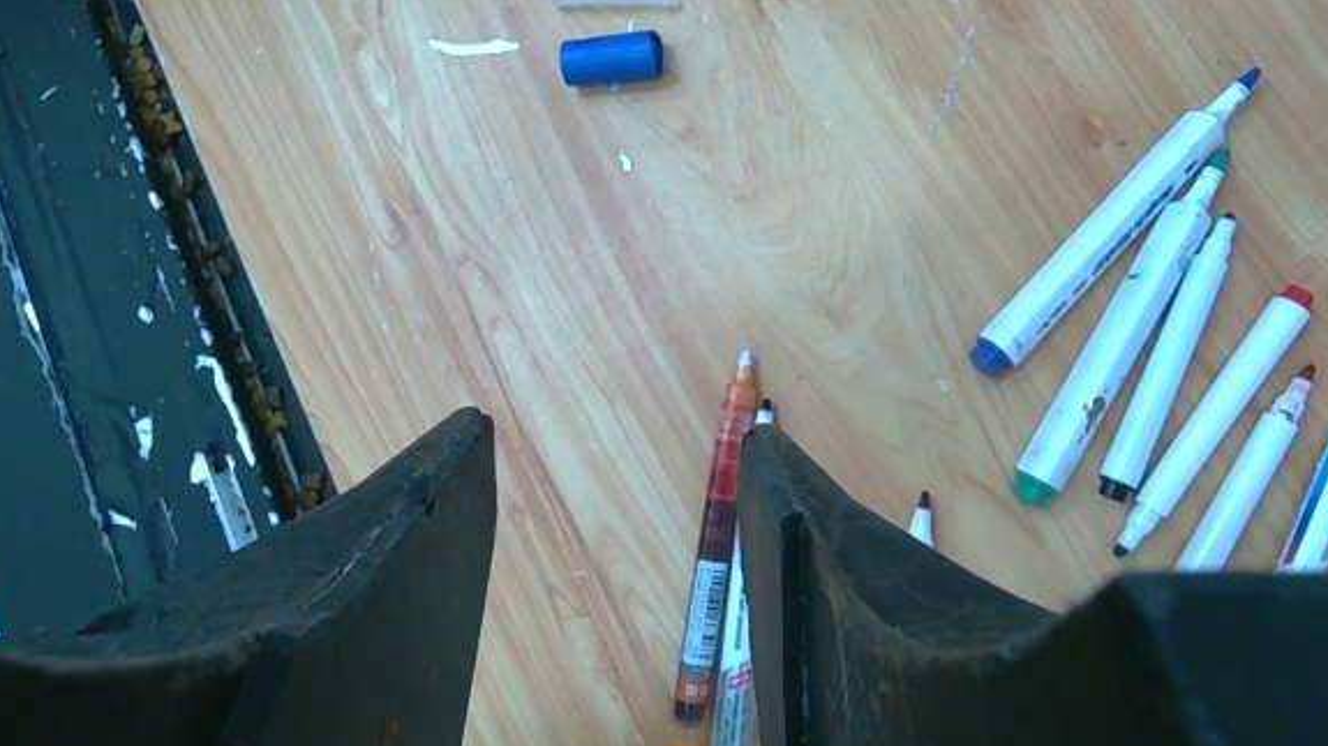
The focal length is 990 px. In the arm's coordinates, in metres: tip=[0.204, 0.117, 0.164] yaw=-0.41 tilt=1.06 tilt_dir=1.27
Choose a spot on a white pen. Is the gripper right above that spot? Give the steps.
White pen: pixel (1121, 472)
Going straight down, the gripper lands at: (741, 468)
Gap right in the image ≈ 0.104 m
Gap up in the image ≈ -0.003 m
Image right, in the arm's axes = (cos(yaw), sin(yaw)) = (cos(-0.41), sin(-0.41)) = (0.917, -0.399)
Image up, in the arm's axes = (-sin(yaw), cos(yaw)) = (0.399, 0.917)
Move = gap right × image right + gap up × image up = 0.104 × (0.917, -0.399) + (-0.003) × (0.399, 0.917) = (0.094, -0.044) m
Target = tip + move = (0.204, 0.117) + (0.094, -0.044) = (0.298, 0.073) m
Length of the move = √(0.094² + (-0.044)²) = 0.104 m
Lined up (within 0.02 m)? 0.104 ≥ 0.02, so no
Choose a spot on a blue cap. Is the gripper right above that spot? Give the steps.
Blue cap: pixel (603, 61)
Going straight down, the gripper lands at: (741, 468)
Gap right in the image ≈ -0.039 m
Gap up in the image ≈ 0.127 m
Image right, in the arm's axes = (cos(yaw), sin(yaw)) = (cos(-0.41), sin(-0.41)) = (0.917, -0.399)
Image up, in the arm's axes = (-sin(yaw), cos(yaw)) = (0.399, 0.917)
Move = gap right × image right + gap up × image up = -0.039 × (0.917, -0.399) + 0.127 × (0.399, 0.917) = (0.015, 0.132) m
Target = tip + move = (0.204, 0.117) + (0.015, 0.132) = (0.219, 0.249) m
Length of the move = √(0.015² + 0.132²) = 0.133 m
Lined up (within 0.02 m)? 0.133 ≥ 0.02, so no
